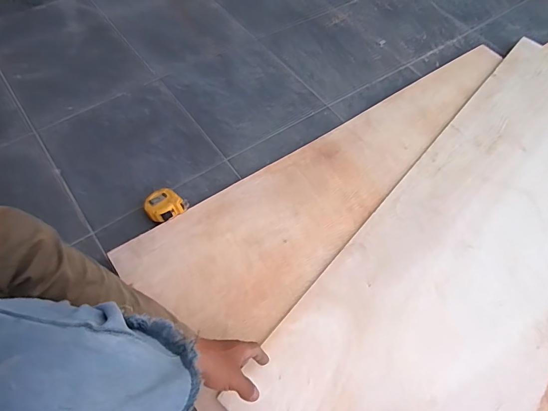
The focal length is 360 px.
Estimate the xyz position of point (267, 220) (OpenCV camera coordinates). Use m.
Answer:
(-0.012, 0.029, 0.709)

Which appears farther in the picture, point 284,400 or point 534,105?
point 534,105

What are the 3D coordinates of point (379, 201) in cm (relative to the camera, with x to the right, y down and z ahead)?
(22.3, -0.8, 76.2)

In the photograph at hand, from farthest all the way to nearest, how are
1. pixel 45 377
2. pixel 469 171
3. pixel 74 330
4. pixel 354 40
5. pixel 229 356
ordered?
pixel 354 40, pixel 469 171, pixel 229 356, pixel 74 330, pixel 45 377

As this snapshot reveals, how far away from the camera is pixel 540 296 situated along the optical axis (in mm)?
674

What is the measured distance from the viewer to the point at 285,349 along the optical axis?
59.1 cm

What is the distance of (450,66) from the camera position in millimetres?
1016

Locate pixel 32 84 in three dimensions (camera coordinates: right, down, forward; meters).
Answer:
(-0.577, -0.289, 0.862)

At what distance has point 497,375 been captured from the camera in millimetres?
603

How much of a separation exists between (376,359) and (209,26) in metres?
0.916

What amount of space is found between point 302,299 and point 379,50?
794 millimetres

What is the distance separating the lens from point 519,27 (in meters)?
1.183

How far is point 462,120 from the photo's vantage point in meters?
0.892

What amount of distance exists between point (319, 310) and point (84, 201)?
50.3cm

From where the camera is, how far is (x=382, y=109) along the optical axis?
902 mm

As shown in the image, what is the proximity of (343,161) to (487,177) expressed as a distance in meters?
0.326

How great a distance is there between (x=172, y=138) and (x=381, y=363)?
0.614 m

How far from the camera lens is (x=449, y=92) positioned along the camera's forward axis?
94.6 centimetres

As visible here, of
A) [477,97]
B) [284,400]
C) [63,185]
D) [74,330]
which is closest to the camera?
[74,330]

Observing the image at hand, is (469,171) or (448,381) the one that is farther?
(469,171)

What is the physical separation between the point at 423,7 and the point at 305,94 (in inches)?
25.44

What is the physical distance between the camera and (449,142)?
85.2 cm

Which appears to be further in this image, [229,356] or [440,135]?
[440,135]
